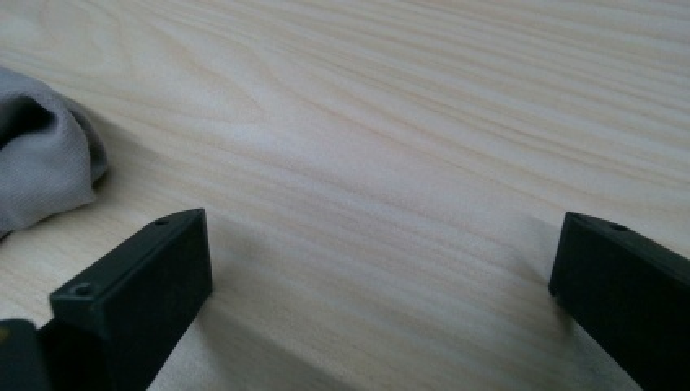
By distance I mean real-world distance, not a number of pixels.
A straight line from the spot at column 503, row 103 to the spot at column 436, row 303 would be 77 millimeters long.
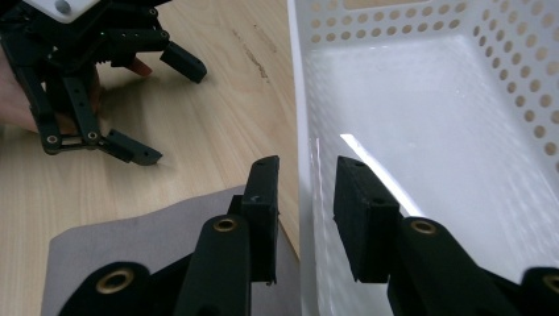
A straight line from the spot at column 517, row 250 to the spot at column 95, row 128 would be 282 millimeters long.
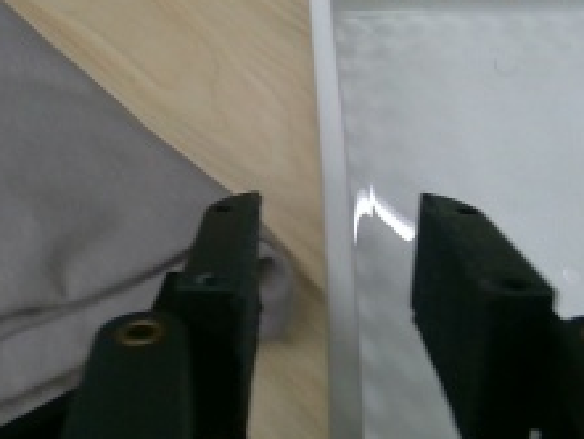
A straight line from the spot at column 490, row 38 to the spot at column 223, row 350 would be 198 millimeters long.
